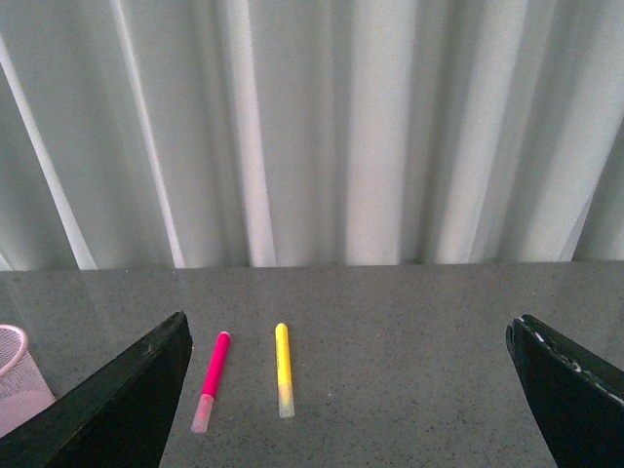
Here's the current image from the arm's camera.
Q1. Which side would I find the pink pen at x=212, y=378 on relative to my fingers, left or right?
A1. Left, that's it.

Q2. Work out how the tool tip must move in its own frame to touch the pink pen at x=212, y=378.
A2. You'd move 12.2 centimeters left, 28.5 centimeters down and 22.2 centimeters forward.

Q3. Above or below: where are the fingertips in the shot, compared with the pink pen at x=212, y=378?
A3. The fingertips appear above the pink pen at x=212, y=378 in the shot.

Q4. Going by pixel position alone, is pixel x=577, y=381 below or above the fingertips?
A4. In the image, pixel x=577, y=381 is below the fingertips.

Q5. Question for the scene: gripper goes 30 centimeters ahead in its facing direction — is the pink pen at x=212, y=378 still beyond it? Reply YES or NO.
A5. NO.

